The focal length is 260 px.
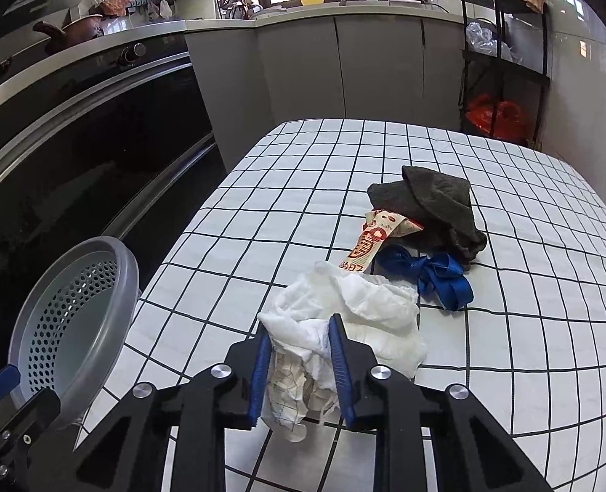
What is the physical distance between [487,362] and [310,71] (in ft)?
3.94

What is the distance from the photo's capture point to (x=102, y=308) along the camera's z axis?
1.085 feet

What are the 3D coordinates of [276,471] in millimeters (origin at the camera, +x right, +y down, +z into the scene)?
(-15, 128, 105)

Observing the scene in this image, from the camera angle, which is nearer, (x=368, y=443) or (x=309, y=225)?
(x=368, y=443)

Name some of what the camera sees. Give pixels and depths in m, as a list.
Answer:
- checked table [509,355]: 0.126 m

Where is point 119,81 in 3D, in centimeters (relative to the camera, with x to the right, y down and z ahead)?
(-41.0, -38.5, 38.4)

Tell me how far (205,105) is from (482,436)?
0.90 meters

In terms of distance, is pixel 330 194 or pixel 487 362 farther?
pixel 330 194

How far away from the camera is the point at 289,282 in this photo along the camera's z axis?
0.21 metres

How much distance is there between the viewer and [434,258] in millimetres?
174

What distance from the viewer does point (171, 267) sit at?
0.780ft

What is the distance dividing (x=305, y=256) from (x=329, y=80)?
1.06 m

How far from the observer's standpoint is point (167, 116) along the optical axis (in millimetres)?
562

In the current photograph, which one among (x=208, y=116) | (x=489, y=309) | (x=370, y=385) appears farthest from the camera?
(x=208, y=116)

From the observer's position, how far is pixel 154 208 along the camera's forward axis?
580 millimetres

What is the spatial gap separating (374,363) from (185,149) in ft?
2.48

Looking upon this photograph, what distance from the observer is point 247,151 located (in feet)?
3.24

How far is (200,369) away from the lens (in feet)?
0.52
